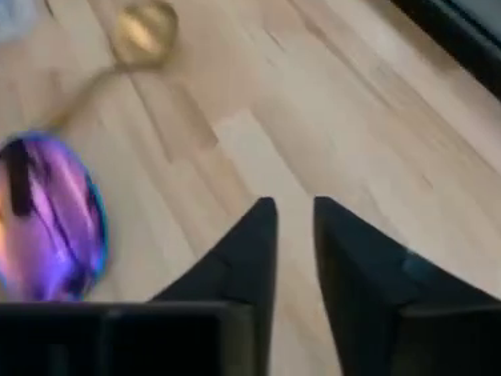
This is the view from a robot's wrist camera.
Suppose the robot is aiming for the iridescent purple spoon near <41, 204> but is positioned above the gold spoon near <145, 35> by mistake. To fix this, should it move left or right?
left
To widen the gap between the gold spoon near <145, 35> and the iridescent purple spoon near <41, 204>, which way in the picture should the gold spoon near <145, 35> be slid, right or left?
right
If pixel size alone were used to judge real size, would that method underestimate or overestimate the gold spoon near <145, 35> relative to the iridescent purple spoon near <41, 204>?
underestimate
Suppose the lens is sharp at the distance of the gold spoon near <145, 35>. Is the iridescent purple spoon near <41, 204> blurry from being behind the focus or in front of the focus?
in front of the focus
